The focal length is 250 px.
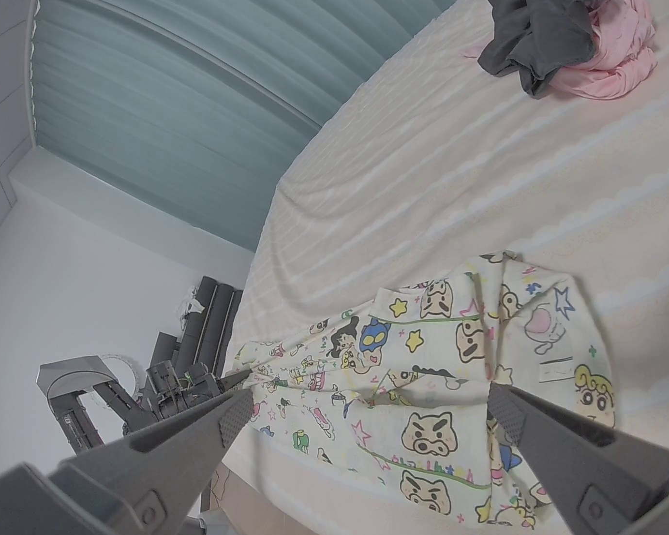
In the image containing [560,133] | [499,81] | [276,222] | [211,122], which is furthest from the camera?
[211,122]

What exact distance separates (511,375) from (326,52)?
1585mm

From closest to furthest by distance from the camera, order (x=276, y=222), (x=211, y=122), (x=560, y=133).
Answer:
(x=560, y=133), (x=276, y=222), (x=211, y=122)

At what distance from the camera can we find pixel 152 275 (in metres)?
2.073

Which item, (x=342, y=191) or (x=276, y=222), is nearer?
(x=342, y=191)

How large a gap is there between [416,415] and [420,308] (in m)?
0.106

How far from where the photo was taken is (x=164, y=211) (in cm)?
224.1

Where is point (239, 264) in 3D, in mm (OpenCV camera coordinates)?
(-1001, -27, 2586)

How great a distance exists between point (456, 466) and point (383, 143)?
58.8 cm

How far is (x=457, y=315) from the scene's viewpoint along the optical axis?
0.666ft

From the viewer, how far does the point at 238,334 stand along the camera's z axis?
0.918 metres

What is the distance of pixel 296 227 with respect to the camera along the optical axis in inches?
31.36

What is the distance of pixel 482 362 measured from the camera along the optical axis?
0.172 m

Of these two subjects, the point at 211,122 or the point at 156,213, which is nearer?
the point at 211,122

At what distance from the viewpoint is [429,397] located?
0.675 ft

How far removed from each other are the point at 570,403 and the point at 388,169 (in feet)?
1.529

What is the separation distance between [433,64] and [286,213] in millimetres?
724

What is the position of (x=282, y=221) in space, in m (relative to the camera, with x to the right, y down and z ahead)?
(-0.208, -0.183, 0.990)

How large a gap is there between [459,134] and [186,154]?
2024 millimetres

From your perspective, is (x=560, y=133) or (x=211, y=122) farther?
(x=211, y=122)

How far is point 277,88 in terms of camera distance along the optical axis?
1298 mm

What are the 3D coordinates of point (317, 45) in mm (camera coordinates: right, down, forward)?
(-126, -1188, 1075)

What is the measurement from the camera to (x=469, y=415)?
14.7 cm
